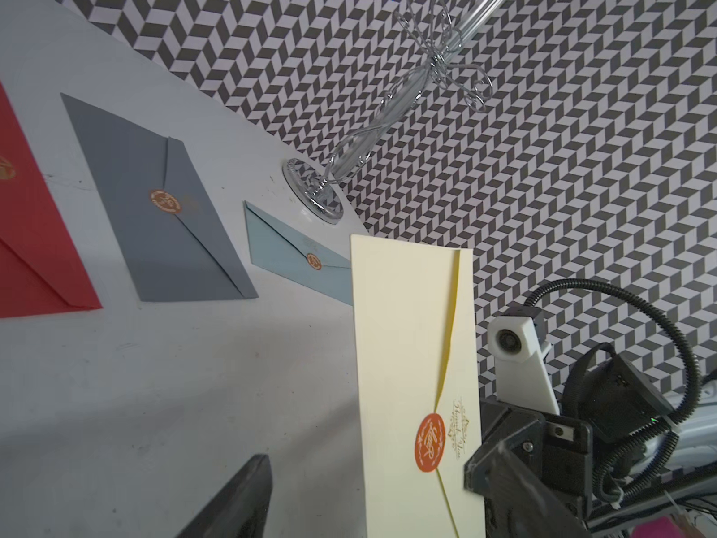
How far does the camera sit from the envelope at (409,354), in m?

Roughly 0.161 metres

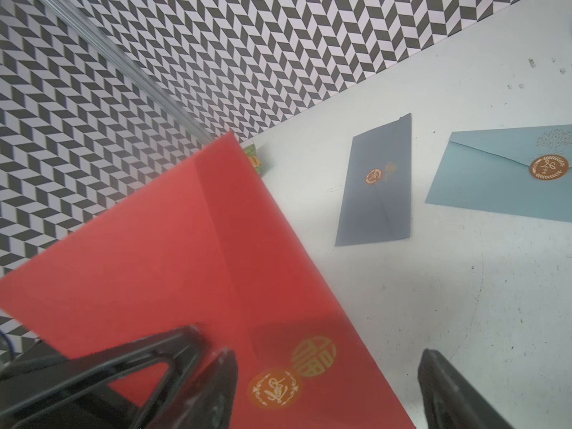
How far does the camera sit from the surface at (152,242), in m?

Roughly 0.108 metres

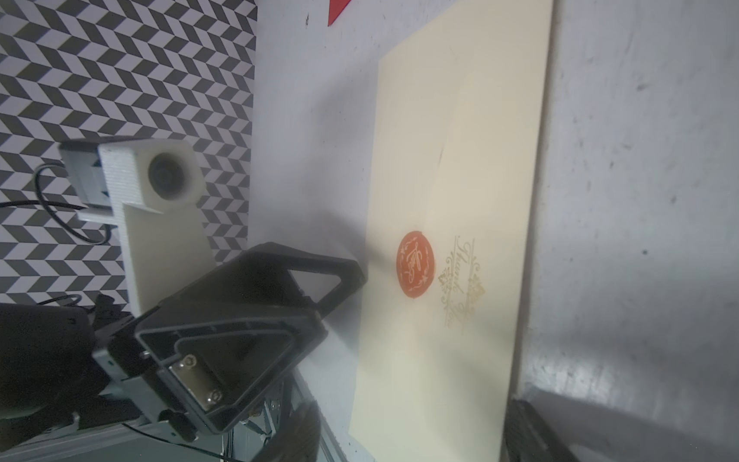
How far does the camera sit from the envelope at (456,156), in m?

Roughly 0.115 metres

